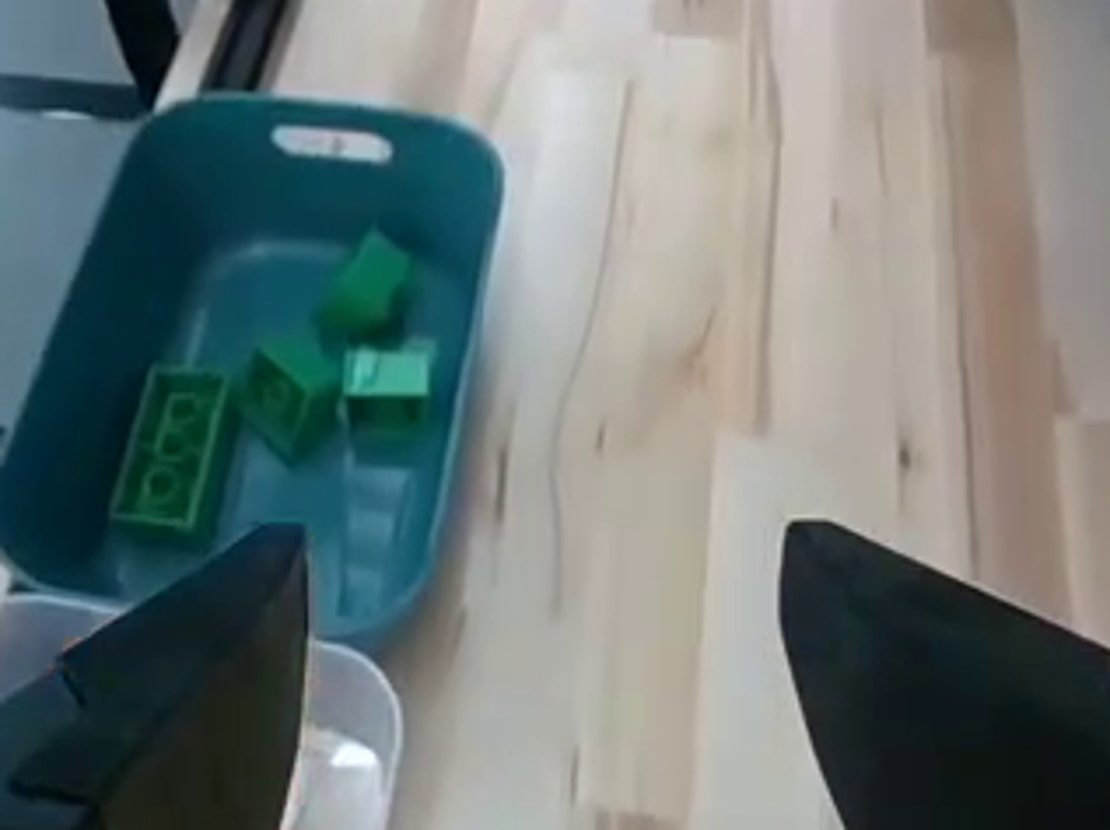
To fit around the green block near (173, 464), the fingers should spread 0.039 m.
